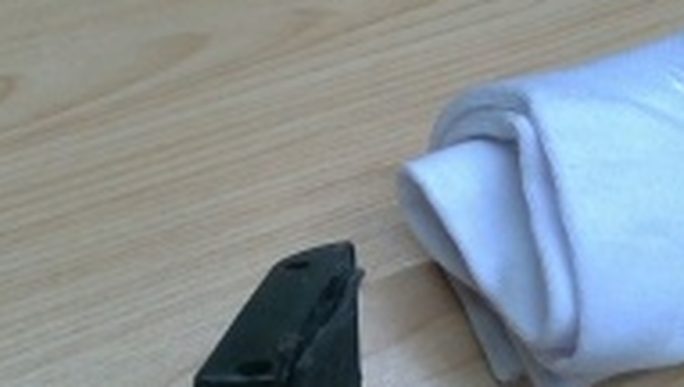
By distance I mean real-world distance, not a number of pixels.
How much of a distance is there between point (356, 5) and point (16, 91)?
99 mm

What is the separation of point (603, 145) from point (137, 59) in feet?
0.427

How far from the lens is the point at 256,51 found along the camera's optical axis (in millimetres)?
228

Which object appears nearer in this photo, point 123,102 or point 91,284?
point 91,284

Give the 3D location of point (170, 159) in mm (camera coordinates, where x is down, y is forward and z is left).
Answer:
(-8, 197, 40)

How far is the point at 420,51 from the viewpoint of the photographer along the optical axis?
0.774ft

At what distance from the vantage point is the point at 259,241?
7.17 inches

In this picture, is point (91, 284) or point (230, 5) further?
point (230, 5)

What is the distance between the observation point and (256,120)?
210 millimetres

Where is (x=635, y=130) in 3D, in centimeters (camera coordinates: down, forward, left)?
(-1.3, 15.1, -5.9)

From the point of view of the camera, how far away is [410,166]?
161mm

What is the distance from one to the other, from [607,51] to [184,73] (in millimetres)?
130

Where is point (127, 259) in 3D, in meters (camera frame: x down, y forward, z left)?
(0.015, 0.176, 0.045)

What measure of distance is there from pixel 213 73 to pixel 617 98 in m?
0.111

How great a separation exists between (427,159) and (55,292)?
8.1 centimetres

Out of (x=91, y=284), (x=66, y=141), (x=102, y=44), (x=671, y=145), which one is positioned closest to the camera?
(x=671, y=145)

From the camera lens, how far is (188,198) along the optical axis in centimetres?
18.9

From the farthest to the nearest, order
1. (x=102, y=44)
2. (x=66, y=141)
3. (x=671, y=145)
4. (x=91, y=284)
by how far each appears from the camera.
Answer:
(x=102, y=44)
(x=66, y=141)
(x=91, y=284)
(x=671, y=145)

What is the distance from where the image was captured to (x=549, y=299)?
0.136m

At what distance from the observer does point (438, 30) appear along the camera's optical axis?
244mm

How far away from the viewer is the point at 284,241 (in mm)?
183
